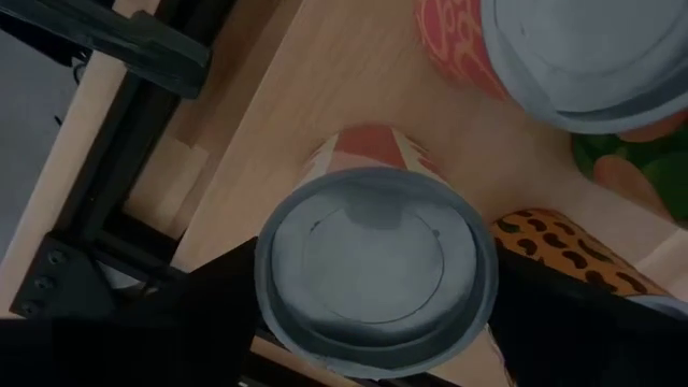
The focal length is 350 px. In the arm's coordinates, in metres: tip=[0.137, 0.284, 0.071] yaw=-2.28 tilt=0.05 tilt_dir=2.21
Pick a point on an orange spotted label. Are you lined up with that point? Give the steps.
Orange spotted label: at (564, 253)
Where the gripper would land: (378, 257)
Error right in the picture ≈ 0.070 m
Error up in the picture ≈ -0.008 m
Picture right, in the arm's axes = (cos(yaw), sin(yaw)) = (cos(-2.28), sin(-2.28)) = (-0.651, -0.759)
Picture up, in the arm's axes = (-sin(yaw), cos(yaw)) = (0.759, -0.651)
Move = error right · picture right + error up · picture up = 0.070 · (-0.651, -0.759) + (-0.008) · (0.759, -0.651) = (-0.052, -0.048) m
New position = tip + move = (0.137, 0.284) + (-0.052, -0.048) = (0.085, 0.236) m
Distance to move = √((-0.052)² + (-0.048)²) = 0.071 m
Lined up (within 0.02 m)? 0.071 ≥ 0.02, so no
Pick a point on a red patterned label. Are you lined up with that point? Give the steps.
Red patterned label: at (457, 43)
Where the gripper would land: (378, 257)
Error right in the picture ≈ 0.022 m
Error up in the picture ≈ 0.062 m
Picture right, in the arm's axes = (cos(yaw), sin(yaw)) = (cos(-2.28), sin(-2.28)) = (-0.651, -0.759)
Picture up, in the arm's axes = (-sin(yaw), cos(yaw)) = (0.759, -0.651)
Move = error right · picture right + error up · picture up = 0.022 · (-0.651, -0.759) + 0.062 · (0.759, -0.651) = (0.033, -0.057) m
New position = tip + move = (0.137, 0.284) + (0.033, -0.057) = (0.170, 0.227) m
Distance to move = √(0.033² + (-0.057)²) = 0.066 m
Lined up (within 0.02 m)? 0.066 ≥ 0.02, so no
